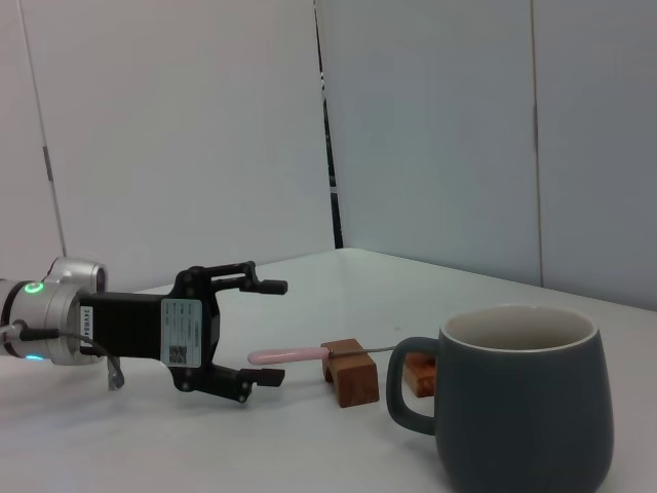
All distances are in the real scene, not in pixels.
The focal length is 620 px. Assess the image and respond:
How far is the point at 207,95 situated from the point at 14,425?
21.70 inches

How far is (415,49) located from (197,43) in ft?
0.996

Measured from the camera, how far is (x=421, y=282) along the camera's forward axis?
0.786 m

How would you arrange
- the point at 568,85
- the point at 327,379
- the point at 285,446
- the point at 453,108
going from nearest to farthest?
the point at 285,446 → the point at 327,379 → the point at 568,85 → the point at 453,108

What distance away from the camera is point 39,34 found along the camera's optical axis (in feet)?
2.545

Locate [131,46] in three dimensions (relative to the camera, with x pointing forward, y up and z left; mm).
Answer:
(832, 267, 270)

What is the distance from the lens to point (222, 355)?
58.3 cm

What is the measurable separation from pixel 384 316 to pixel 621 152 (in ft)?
0.936

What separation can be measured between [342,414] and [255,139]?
58.6 centimetres

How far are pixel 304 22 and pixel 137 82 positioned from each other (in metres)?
0.274

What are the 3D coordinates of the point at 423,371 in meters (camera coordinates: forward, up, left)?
(0.463, -0.092, -0.065)

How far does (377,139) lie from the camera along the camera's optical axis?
3.044ft

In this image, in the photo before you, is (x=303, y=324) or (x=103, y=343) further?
(x=303, y=324)

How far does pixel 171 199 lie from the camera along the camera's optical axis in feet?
2.920

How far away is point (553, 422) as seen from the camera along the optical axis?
0.299 m

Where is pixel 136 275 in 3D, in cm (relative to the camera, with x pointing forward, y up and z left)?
(88.1, -3.9, 28.1)

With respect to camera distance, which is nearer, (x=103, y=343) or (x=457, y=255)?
(x=103, y=343)

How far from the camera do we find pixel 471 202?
31.26 inches

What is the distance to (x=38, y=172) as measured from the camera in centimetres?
79.8

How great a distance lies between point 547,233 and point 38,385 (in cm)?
54.0

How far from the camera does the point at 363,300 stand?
0.729m

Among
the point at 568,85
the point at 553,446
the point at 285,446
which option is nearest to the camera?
the point at 553,446

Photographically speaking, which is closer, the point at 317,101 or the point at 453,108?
the point at 453,108
